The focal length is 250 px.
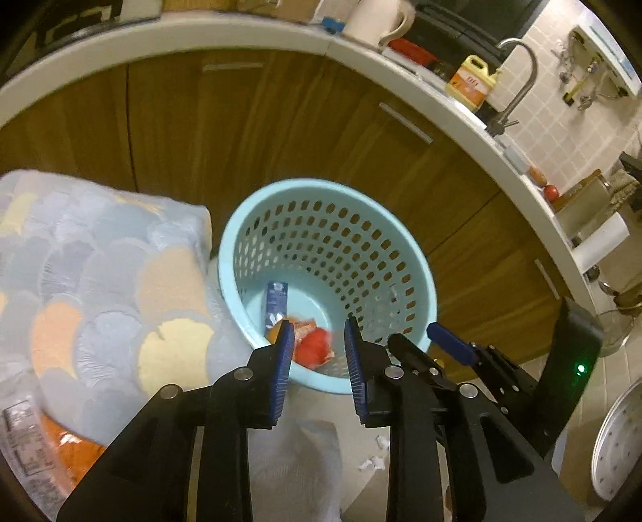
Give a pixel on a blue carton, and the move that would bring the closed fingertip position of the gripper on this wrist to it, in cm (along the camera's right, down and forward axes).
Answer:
(276, 301), offset (-7.9, 2.8, 29.9)

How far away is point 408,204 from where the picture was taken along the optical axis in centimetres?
55.8

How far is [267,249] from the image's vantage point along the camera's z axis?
382mm

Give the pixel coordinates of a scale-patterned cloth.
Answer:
[100,281]

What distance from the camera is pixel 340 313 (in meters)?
0.473

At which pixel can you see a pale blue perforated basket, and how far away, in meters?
[405, 257], 0.346 meters

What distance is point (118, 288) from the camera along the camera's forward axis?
0.114 meters

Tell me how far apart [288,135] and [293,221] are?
16.91 inches

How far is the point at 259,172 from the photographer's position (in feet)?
2.305

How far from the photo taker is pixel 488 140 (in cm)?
37.5

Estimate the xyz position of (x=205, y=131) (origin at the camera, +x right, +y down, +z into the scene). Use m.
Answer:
(-0.239, -0.278, 0.413)

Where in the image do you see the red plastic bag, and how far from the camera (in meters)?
(315, 347), 0.384 meters

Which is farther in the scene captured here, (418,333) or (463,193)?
(463,193)

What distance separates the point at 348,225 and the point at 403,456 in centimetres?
35.4

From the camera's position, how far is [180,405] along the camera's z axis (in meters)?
0.063

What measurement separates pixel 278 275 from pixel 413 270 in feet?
0.793

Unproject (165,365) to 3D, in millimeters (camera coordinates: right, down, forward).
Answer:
(-87, 55, 110)

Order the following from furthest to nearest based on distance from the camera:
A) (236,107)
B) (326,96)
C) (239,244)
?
1. (326,96)
2. (236,107)
3. (239,244)

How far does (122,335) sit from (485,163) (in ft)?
1.892

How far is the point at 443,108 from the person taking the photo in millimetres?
373

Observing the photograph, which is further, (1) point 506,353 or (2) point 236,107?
(1) point 506,353
